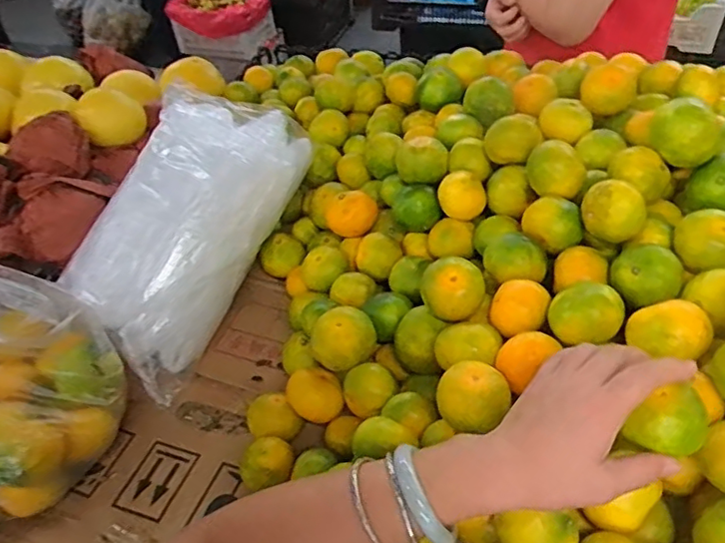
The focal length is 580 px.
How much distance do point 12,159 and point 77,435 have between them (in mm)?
394

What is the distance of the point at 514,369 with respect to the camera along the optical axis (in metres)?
0.48

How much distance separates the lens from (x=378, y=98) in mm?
905

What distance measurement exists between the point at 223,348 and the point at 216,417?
0.09m

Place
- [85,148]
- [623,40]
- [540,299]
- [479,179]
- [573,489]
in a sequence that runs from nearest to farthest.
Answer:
[573,489] < [540,299] < [479,179] < [85,148] < [623,40]

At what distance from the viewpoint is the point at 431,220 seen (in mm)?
671

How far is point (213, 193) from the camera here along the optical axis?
0.66 meters

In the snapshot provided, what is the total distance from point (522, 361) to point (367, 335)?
15.7 centimetres

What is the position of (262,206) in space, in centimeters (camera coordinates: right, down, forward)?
(-11.9, -7.8, 68.9)

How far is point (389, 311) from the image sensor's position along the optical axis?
0.60 meters

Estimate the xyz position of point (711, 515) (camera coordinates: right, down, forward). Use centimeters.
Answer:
(24.3, 17.0, 40.5)

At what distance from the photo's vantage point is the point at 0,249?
2.278 feet

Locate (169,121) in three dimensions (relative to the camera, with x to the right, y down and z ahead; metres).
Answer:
(-0.235, -0.183, 0.707)

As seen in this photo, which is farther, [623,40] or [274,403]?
[623,40]

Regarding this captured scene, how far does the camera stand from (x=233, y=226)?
67.0 centimetres

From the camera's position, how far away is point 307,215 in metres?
0.82

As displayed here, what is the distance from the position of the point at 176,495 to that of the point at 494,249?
0.40m

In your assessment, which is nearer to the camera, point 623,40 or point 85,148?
point 85,148

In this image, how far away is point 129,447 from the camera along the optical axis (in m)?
0.62

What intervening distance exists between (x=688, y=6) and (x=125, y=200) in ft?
7.31

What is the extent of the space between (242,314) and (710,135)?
55.3 cm

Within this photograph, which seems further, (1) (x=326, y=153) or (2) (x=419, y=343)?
(1) (x=326, y=153)

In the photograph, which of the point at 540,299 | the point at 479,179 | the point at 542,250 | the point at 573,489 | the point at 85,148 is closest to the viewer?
the point at 573,489
